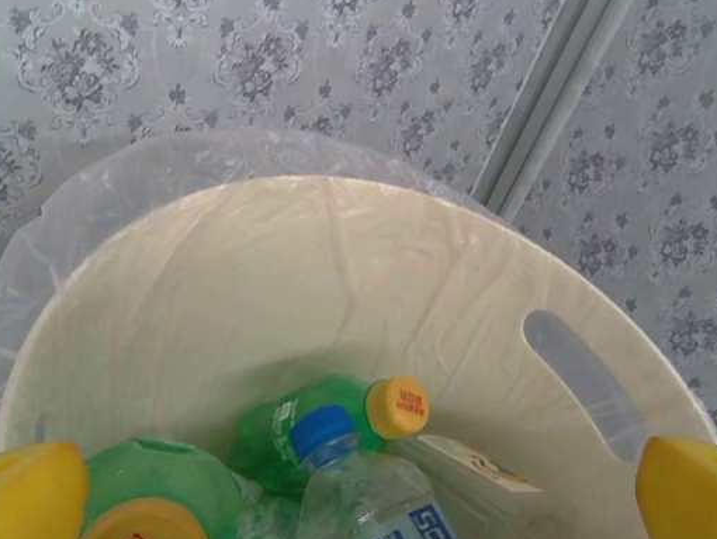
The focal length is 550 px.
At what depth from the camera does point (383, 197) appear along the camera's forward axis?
29.9cm

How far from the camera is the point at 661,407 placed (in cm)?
24.4

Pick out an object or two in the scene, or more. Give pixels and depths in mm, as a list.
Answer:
- bin (317,277): 319 mm

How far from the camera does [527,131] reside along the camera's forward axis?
576 millimetres

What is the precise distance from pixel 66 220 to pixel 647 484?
194mm

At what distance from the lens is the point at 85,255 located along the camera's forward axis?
20.0 centimetres

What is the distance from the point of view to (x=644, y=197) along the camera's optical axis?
51.6 cm

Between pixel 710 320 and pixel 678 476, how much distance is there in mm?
487

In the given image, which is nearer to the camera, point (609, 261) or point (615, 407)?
point (615, 407)

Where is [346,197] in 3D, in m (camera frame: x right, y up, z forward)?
(-0.006, 0.038, 0.295)

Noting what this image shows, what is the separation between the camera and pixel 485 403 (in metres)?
0.337

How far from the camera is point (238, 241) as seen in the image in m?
0.283

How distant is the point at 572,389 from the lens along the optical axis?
0.293 metres

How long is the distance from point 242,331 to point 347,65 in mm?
227

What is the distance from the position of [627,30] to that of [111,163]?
0.475 metres

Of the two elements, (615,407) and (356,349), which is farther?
(356,349)

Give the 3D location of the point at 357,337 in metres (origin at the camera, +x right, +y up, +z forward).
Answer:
(-0.001, -0.043, 0.350)

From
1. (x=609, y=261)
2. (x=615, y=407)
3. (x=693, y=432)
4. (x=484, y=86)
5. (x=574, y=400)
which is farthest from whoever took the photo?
(x=609, y=261)
